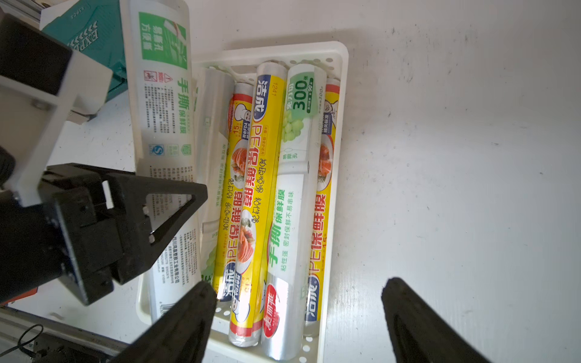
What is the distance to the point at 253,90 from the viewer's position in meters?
0.300

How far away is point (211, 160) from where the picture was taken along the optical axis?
275mm

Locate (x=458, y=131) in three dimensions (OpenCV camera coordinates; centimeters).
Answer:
(20.9, -5.6, 25.6)

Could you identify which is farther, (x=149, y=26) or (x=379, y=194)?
(x=379, y=194)

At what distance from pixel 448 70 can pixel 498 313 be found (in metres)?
0.279

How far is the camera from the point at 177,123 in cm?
19.0

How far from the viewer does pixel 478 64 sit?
0.255m

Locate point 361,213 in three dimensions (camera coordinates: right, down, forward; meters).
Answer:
(0.096, 0.044, 0.281)

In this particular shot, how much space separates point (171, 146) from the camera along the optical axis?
0.189 metres

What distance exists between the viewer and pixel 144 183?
0.161m

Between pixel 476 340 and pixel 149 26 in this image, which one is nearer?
pixel 149 26

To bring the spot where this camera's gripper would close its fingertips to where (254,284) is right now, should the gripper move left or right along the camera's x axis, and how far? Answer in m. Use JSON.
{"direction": "left", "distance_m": 0.044}

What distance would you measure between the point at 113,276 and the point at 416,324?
7.71 inches

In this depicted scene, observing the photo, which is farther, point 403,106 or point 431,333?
point 403,106

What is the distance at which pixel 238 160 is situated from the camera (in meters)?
0.292

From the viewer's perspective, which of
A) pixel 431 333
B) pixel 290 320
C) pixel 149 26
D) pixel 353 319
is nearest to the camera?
pixel 431 333

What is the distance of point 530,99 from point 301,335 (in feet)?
1.214

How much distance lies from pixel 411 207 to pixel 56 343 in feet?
2.354

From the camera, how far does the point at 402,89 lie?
0.910ft

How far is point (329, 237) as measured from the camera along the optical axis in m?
0.211

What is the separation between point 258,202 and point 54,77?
179 mm

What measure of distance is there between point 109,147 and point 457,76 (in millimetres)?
617

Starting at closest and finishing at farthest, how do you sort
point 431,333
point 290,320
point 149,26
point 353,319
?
1. point 431,333
2. point 149,26
3. point 290,320
4. point 353,319

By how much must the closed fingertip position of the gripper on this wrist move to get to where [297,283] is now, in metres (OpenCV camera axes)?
(0.005, 0.055, 0.127)

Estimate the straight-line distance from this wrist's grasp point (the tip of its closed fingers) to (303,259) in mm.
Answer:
134

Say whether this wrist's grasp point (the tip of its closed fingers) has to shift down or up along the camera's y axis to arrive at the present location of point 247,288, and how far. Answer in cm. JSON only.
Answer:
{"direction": "down", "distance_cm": 6.8}

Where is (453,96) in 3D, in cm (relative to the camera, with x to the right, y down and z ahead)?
(20.6, -9.9, 26.0)
